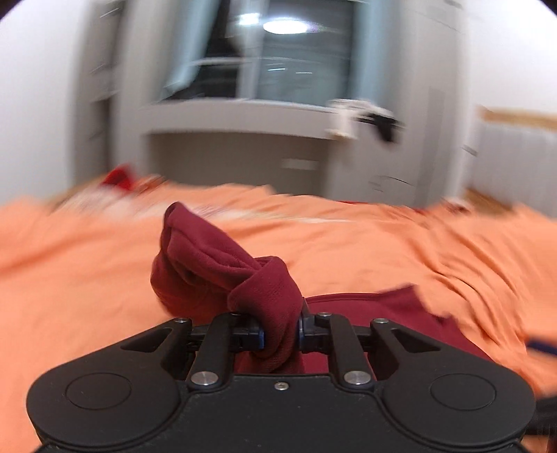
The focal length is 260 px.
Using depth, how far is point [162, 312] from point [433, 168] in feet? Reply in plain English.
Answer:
They're about 6.7 ft apart.
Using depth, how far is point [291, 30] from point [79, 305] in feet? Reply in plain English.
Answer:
They're about 9.2 ft apart.
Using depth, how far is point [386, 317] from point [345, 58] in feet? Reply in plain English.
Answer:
They're about 8.9 ft apart.
